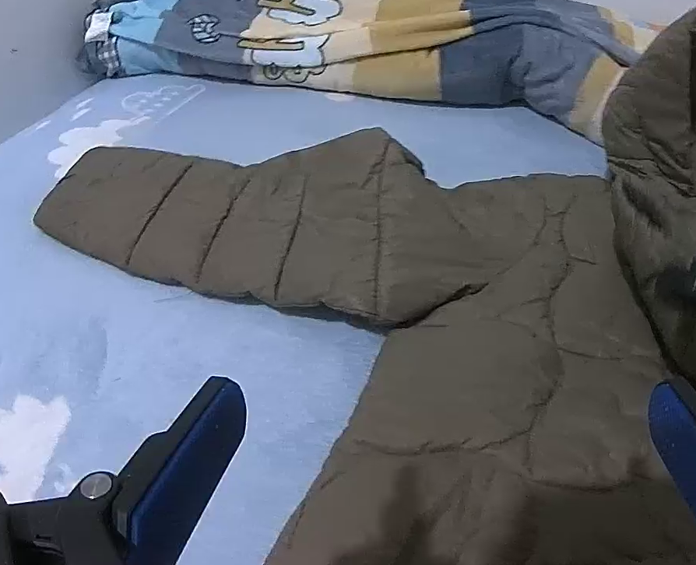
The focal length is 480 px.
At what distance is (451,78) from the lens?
53.7 centimetres

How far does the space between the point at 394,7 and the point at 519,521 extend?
62.8 centimetres

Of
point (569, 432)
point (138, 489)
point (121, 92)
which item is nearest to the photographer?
point (138, 489)

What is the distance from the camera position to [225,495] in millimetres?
227

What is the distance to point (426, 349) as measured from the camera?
26.4 cm

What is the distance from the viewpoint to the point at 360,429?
227mm

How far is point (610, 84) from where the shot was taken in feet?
1.500

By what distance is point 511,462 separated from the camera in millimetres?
204

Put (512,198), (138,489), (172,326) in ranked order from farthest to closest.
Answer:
(512,198) → (172,326) → (138,489)

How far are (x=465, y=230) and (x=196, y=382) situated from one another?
0.689ft

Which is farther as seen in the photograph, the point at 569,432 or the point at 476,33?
the point at 476,33

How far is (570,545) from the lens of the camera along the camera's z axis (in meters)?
0.172

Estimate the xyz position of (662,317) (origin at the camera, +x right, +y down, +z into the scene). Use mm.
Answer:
(185, 25, 241)

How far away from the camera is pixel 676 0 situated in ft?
2.188

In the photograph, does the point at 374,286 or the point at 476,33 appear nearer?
the point at 374,286

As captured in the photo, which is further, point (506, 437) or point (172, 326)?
point (172, 326)

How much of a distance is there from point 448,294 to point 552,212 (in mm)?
140

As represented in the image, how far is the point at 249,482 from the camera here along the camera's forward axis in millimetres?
233

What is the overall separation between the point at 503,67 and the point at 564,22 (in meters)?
0.099

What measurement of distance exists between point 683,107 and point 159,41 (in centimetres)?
68.4

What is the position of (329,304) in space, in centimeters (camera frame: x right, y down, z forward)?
(-1.2, 1.4, 30.1)

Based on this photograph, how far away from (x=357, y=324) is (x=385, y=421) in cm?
9.4

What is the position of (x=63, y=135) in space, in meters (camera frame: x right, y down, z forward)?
(-0.399, -0.183, 0.550)
